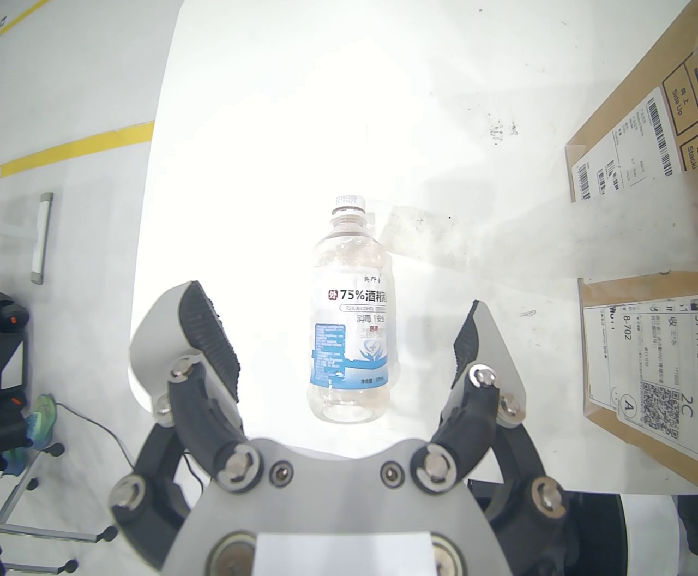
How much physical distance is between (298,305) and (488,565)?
0.768ft

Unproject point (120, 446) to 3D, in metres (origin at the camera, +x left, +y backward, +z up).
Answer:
(0.944, -1.050, -0.671)

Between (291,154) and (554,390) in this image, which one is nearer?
(554,390)

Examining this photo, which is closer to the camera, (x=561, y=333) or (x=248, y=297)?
(x=561, y=333)

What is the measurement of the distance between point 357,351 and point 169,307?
0.13 metres

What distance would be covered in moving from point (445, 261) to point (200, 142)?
0.31m

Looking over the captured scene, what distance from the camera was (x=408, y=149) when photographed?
0.25 meters

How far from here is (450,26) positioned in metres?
0.24

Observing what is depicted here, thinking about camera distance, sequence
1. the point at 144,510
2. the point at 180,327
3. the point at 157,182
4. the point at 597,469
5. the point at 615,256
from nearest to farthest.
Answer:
the point at 144,510 → the point at 180,327 → the point at 615,256 → the point at 597,469 → the point at 157,182

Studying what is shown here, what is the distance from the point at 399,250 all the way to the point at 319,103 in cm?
18.1

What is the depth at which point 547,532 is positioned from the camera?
0.182 ft

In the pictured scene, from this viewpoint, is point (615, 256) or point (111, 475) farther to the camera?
point (111, 475)

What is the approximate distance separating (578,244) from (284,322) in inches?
10.75

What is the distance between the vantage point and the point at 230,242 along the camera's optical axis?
289mm

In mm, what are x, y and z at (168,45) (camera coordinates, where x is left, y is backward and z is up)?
(795, -1103, 1141)

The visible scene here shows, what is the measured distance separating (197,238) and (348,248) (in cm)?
20.2

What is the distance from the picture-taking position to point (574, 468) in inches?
7.93

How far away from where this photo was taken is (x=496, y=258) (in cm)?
22.6

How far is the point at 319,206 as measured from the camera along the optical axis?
0.27m

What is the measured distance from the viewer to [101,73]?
119.9cm

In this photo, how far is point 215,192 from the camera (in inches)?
11.68

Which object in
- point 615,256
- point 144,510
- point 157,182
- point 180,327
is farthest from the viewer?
point 157,182

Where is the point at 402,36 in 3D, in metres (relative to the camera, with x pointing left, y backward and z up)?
(-0.065, -0.256, 0.265)
